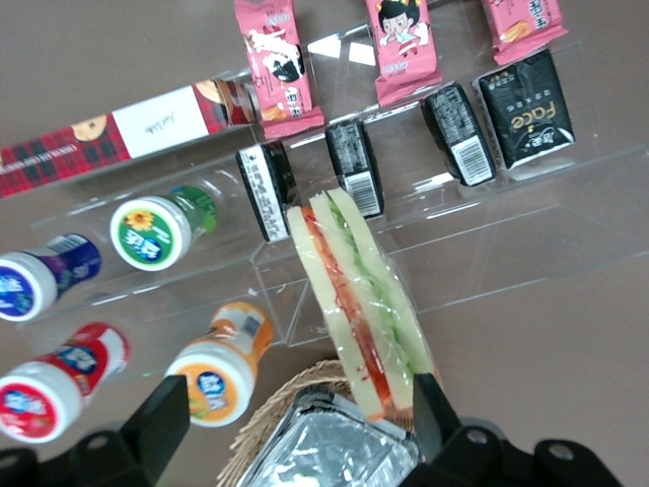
(1) What depth would a depth sensor at the camera report for the spot at x=559, y=150?
A) 0.497 m
B) 0.308 m
C) 0.803 m
Solution: B
(2) From this vantage point, how far off is the spot at x=379, y=444?
A) 1.689 m
B) 0.459 m
C) 0.880 m
D) 0.239 m
Solution: B
(3) Tell me the distance from the viewpoint to the spot at x=314, y=289.
A) 0.532 m
B) 1.156 m
C) 0.245 m
Solution: C
(4) Which is nearest the camera out of the spot at x=415, y=380 and the sandwich seen at x=360, y=303?
A) the sandwich seen at x=360, y=303
B) the spot at x=415, y=380
Solution: B
